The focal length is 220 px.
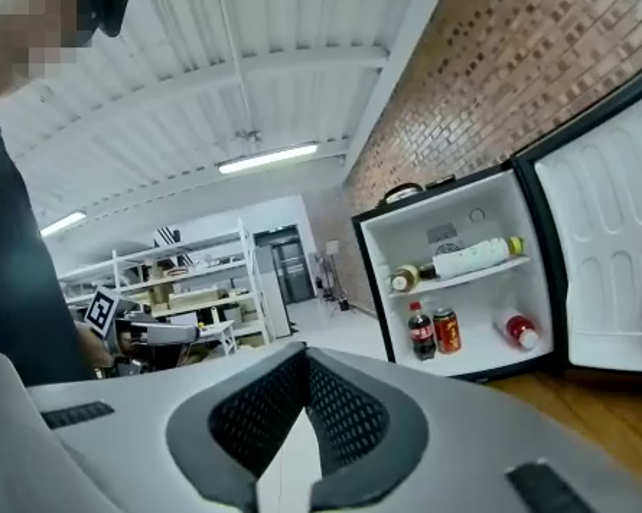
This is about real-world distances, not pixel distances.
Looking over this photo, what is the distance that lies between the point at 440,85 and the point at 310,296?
4.571 metres

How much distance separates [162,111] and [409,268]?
102.20 inches

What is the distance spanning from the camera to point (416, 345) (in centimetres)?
60.6

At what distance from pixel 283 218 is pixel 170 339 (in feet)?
14.981

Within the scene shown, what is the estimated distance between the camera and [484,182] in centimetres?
46.6

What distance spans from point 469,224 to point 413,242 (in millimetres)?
203

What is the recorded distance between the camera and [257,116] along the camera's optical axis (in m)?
2.236

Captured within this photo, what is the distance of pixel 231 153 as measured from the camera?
2.796 m

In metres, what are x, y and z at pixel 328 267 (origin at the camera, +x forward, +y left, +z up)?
(5.015, -0.168, -0.251)

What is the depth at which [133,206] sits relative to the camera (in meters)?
3.023

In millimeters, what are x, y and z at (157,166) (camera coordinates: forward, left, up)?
(2456, 2310, 1253)

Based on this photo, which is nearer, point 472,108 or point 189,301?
point 472,108

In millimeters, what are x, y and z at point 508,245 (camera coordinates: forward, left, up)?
(498, -512, 20)

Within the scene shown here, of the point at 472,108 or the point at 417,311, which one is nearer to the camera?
the point at 417,311

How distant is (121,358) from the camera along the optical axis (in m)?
0.244

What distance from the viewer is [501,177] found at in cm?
45.1

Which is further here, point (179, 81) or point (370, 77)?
point (370, 77)

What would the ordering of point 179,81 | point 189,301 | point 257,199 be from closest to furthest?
1. point 179,81
2. point 189,301
3. point 257,199

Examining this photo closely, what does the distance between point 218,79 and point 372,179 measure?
7.251ft

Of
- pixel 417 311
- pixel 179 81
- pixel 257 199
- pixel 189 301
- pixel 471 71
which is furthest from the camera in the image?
pixel 257 199

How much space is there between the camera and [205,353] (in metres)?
2.836

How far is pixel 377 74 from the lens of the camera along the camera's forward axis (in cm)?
197.7

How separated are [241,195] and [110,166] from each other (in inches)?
80.80
